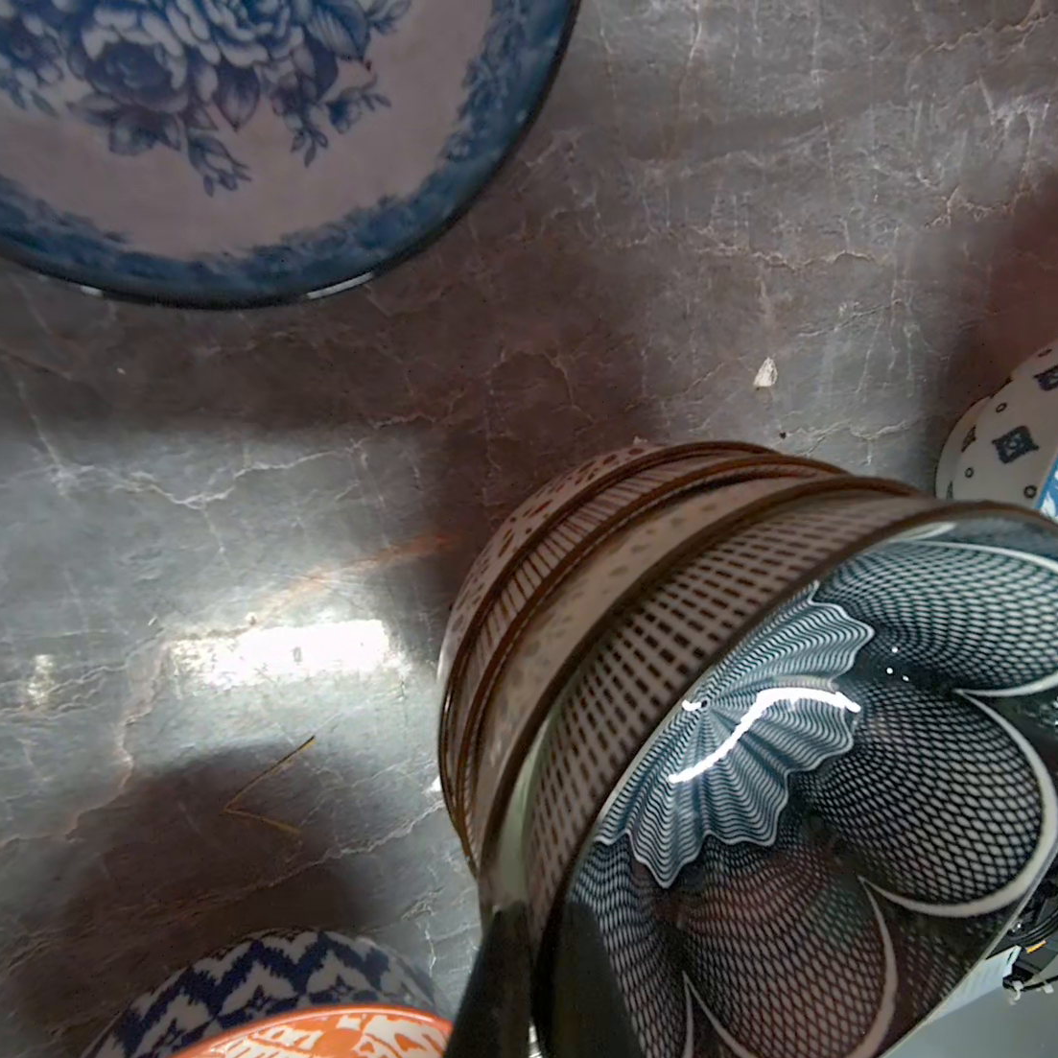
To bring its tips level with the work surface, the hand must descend 10 centimeters.
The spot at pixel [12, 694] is 0 centimeters above the work surface.
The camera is 17 centimeters above the work surface.
